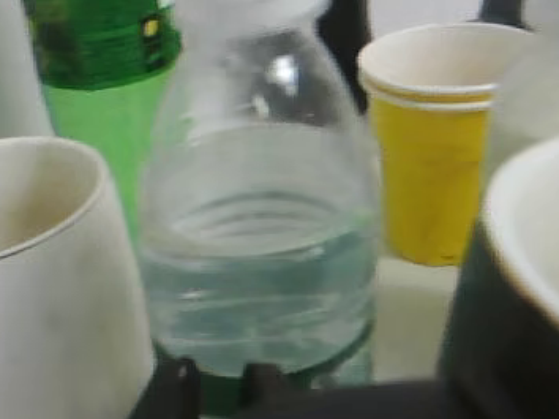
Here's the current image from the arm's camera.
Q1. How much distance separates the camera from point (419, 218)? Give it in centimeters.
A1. 31.9 cm

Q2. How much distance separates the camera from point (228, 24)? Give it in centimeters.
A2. 14.7 cm

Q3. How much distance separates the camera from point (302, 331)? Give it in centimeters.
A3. 17.0 cm

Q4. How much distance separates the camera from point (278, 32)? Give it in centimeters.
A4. 15.0 cm

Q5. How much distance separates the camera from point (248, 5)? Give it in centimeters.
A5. 14.3 cm

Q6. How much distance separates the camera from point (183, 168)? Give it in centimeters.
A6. 16.2 cm

